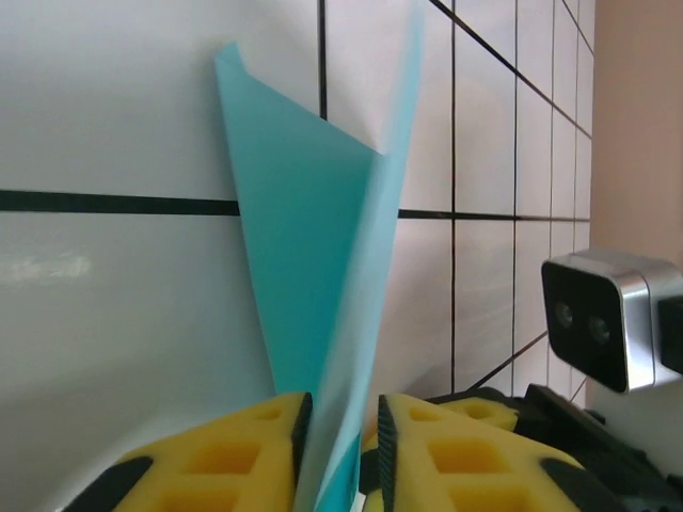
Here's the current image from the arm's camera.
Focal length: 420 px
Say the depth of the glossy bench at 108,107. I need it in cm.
8.8
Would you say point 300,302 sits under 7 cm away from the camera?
nope
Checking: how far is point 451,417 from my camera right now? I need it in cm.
7.7
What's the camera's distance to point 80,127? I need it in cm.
8.4
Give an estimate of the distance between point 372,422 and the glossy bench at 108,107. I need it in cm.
13.9
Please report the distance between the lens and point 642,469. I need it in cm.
13.1
